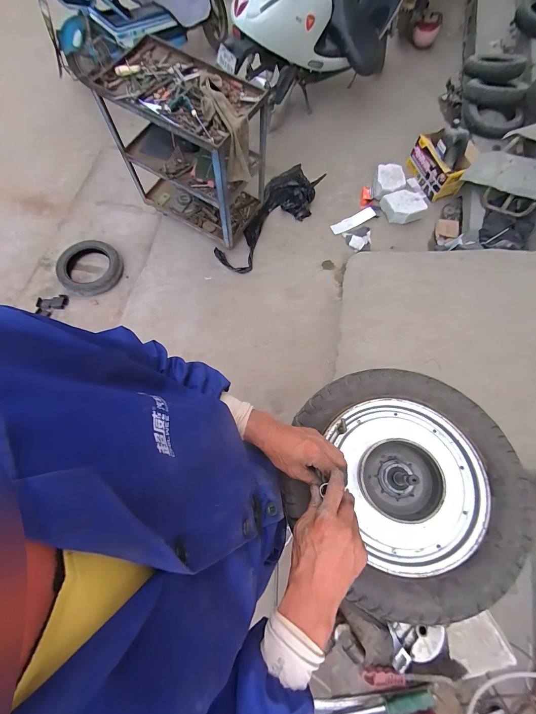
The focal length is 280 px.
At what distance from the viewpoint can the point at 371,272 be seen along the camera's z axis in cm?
174.5

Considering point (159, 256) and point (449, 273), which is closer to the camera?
point (449, 273)

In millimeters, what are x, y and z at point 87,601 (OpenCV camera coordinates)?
(-103, 140, 162)

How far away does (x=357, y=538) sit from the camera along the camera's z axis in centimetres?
36.1

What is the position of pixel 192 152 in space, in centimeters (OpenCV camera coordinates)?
(-37.4, -102.0, 141.3)

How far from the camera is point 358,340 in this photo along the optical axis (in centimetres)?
163.4

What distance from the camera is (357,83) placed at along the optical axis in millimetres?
2058

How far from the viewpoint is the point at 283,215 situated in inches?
73.44

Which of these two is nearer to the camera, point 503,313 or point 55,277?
point 503,313

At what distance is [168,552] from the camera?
0.203m

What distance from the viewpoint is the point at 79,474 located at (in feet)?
0.587

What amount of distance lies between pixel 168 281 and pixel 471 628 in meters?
2.137

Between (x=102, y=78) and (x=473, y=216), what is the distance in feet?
6.889

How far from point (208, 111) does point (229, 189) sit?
0.358 m

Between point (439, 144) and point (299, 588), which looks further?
point (439, 144)

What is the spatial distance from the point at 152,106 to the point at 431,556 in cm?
160.1

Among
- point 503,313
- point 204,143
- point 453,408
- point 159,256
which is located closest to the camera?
point 453,408

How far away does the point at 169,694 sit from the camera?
0.605 feet

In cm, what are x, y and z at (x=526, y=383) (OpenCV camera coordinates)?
(119.5, 12.3, 131.5)

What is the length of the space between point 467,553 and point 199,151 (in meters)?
1.728

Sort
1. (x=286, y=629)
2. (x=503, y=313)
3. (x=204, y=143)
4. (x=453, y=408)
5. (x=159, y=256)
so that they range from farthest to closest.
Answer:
(x=159, y=256) → (x=503, y=313) → (x=204, y=143) → (x=453, y=408) → (x=286, y=629)

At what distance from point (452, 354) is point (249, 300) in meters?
1.137

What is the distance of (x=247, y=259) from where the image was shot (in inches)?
70.42
